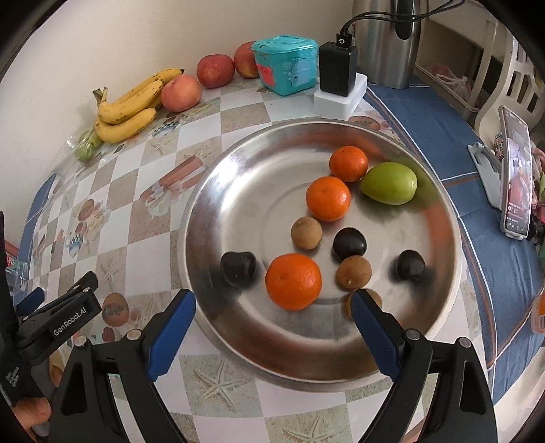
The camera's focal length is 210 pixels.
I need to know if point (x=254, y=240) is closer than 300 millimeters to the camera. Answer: yes
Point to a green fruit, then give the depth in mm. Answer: (x=389, y=183), 151 millimeters
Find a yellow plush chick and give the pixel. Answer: I'd need a view that shows the yellow plush chick, and this one doesn't.
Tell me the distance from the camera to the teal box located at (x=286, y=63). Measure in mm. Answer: Depth: 211 millimeters.
